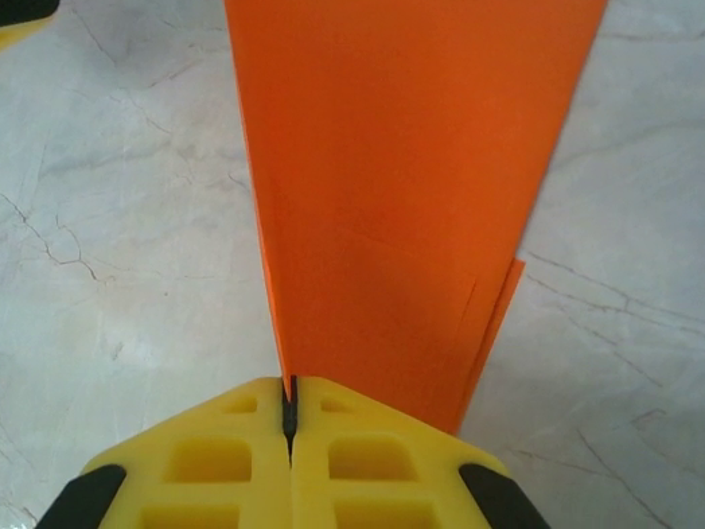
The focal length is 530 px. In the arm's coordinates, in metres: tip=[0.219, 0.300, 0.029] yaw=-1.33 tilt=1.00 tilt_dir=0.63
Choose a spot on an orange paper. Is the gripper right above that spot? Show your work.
Orange paper: pixel (413, 20)
Where the gripper would land: (341, 413)
Error right in the picture ≈ 0.027 m
Error up in the picture ≈ 0.088 m
Picture right, in the arm's axes = (cos(yaw), sin(yaw)) = (cos(-1.33), sin(-1.33)) = (0.238, -0.971)
Picture up, in the arm's axes = (-sin(yaw), cos(yaw)) = (0.971, 0.238)
Move = error right × picture right + error up × picture up = 0.027 × (0.238, -0.971) + 0.088 × (0.971, 0.238) = (0.092, -0.005) m
New position = tip + move = (0.219, 0.300) + (0.092, -0.005) = (0.311, 0.295) m
Distance to move = √(0.092² + (-0.005)²) = 0.092 m
Lined up (within 0.02 m)? 0.092 ≥ 0.02, so no
